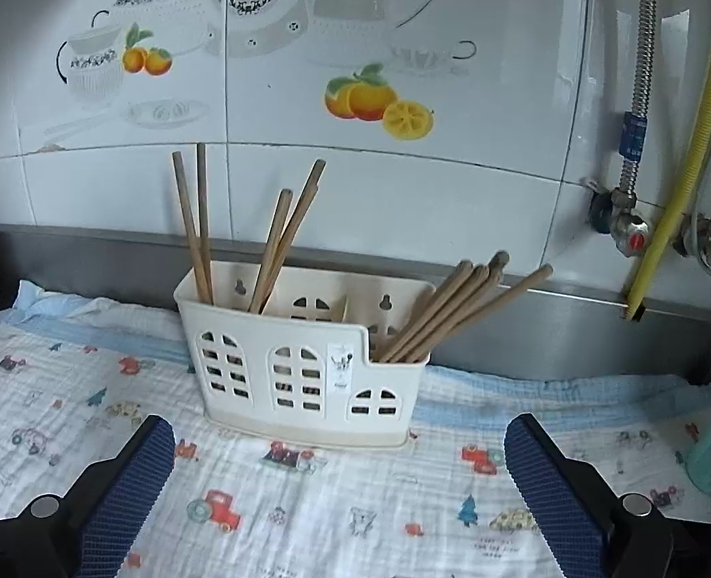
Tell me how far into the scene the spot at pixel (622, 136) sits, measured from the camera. 12.1 inches
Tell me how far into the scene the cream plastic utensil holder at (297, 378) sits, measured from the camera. 12.3 inches
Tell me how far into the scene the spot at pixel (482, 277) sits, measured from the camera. 7.7 inches
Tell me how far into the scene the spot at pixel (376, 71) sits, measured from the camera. 13.3 inches
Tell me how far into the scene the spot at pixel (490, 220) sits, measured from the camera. 15.6 inches
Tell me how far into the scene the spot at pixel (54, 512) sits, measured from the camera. 2.3 inches
